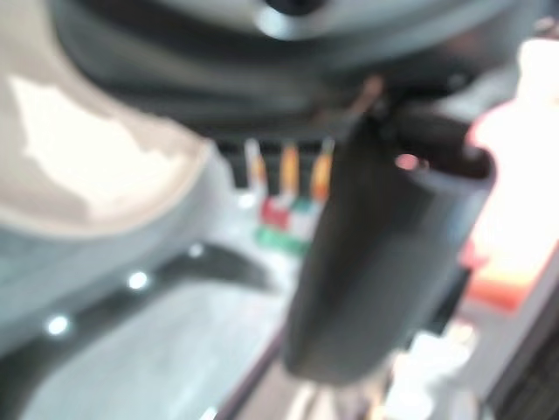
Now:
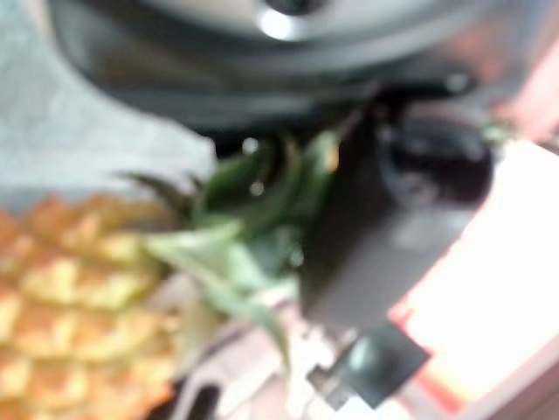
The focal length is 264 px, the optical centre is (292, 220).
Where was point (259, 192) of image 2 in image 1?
moved
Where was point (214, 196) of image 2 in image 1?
moved
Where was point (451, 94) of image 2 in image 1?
on the gripper
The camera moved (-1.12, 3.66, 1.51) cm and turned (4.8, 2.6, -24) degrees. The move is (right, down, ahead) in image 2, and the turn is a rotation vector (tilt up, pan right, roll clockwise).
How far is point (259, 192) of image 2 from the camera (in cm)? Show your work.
Match in image 1: it moved, so can't triangulate
Depth ≈ 10.1 cm
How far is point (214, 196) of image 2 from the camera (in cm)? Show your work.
Match in image 1: it moved, so can't triangulate
Depth ≈ 10.1 cm
